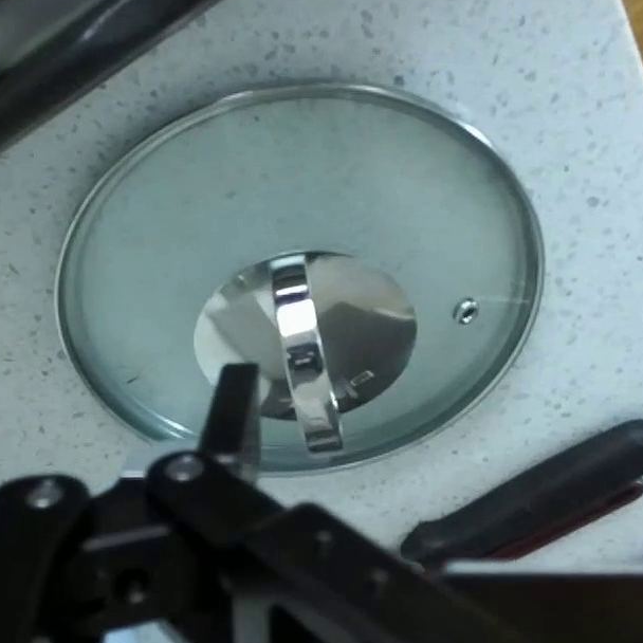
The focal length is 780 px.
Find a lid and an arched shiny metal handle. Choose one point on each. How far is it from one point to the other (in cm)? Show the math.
Lid: pixel (305, 241), depth: about 27.1 cm
Arched shiny metal handle: pixel (295, 312), depth: about 26.9 cm
Difference across the image: about 2.5 cm
Depth difference = 27.1 - 26.9 = 0.2 cm
Total distance = sqrt(difference across the image^2 + depth difference^2) = sqrt(2.5^2 + 0.2^2) = 2.5 cm
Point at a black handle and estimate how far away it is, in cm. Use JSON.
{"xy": [577, 479], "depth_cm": 34.9}
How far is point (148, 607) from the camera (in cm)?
11.5
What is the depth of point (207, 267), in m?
0.273
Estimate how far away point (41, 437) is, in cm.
31.4
